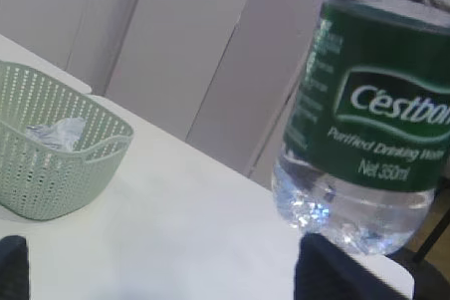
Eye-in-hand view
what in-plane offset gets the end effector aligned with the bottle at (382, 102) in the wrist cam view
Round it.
right by 7 cm and up by 3 cm
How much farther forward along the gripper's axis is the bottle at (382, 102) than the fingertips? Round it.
5 cm
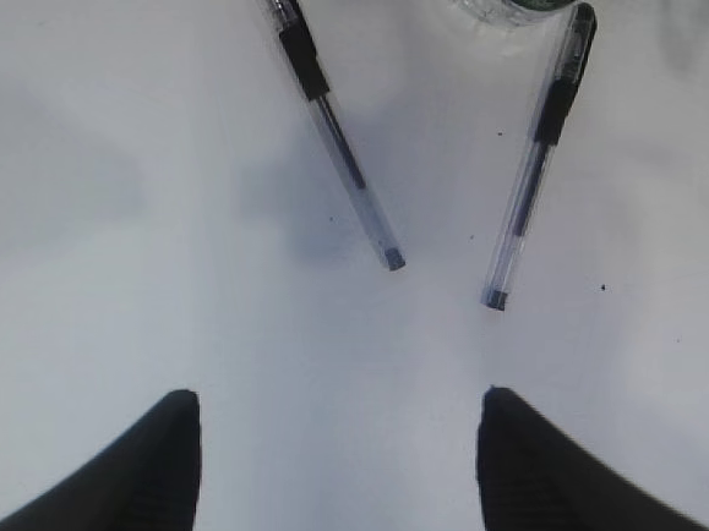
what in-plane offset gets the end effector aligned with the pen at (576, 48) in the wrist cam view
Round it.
right by 11 cm and up by 7 cm
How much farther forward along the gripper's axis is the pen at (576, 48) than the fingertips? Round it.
21 cm
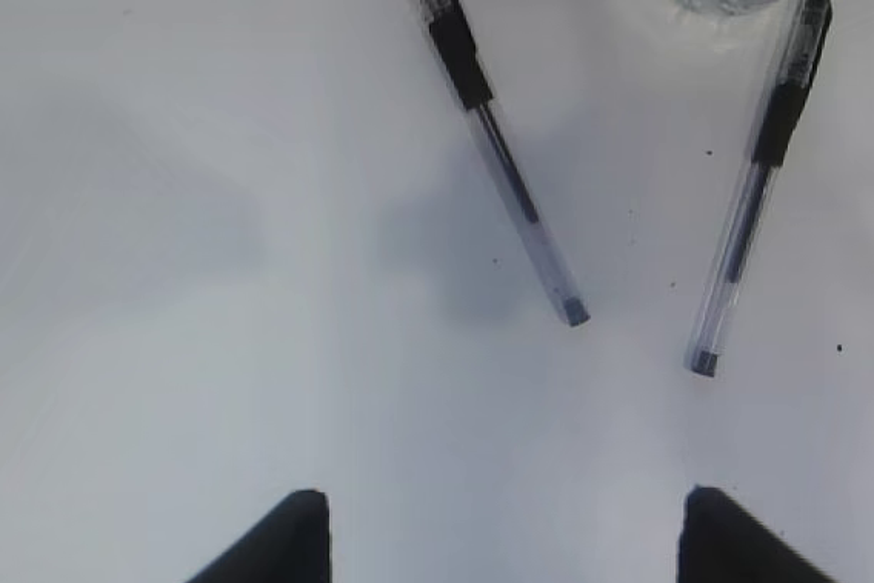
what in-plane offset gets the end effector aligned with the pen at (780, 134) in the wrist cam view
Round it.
right by 10 cm and up by 4 cm
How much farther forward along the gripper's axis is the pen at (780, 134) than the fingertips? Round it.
20 cm
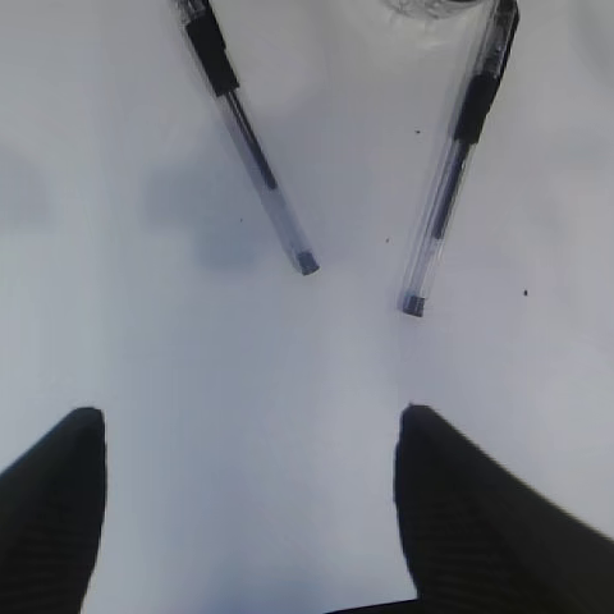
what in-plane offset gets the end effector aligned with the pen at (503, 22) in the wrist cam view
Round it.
right by 12 cm and up by 8 cm
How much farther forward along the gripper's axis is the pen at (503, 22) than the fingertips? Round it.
21 cm
